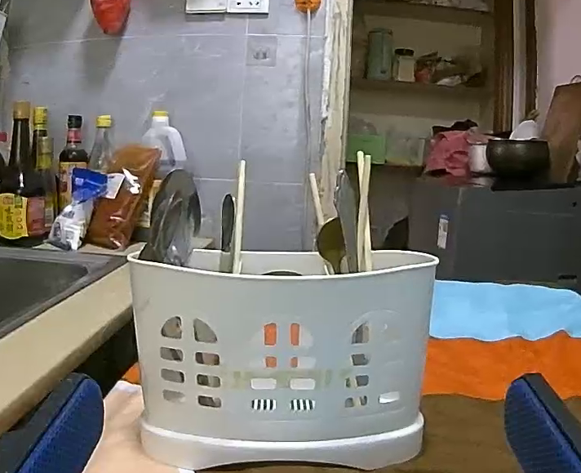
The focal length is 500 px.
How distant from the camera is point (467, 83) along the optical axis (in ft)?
7.134

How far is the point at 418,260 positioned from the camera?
12.47 inches

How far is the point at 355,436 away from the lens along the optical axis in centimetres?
28.5

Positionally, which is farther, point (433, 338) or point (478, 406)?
point (433, 338)

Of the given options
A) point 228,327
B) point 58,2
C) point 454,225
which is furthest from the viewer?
point 454,225

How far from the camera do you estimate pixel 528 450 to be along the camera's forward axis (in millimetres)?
91

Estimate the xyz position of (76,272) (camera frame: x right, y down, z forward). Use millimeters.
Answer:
(-344, 57, 754)

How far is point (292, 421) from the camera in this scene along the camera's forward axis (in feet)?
0.914

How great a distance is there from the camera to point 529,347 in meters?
0.494

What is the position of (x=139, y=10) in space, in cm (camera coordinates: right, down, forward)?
(-31.9, -47.7, 95.0)

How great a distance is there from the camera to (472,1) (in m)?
2.079

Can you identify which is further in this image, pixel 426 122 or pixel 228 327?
pixel 426 122

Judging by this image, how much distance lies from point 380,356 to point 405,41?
2224 millimetres

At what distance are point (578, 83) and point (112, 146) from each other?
1.486 m

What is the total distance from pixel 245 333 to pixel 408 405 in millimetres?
115

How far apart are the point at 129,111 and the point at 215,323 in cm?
83.3

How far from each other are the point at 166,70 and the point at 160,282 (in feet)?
2.645

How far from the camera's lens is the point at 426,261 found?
311mm

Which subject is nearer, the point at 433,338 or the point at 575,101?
the point at 433,338

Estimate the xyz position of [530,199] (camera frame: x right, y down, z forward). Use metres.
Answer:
(0.690, -0.106, 1.324)

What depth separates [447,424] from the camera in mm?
335

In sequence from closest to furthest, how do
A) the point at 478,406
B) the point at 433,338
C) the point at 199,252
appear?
the point at 199,252 < the point at 478,406 < the point at 433,338

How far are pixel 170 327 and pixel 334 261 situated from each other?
0.380 feet
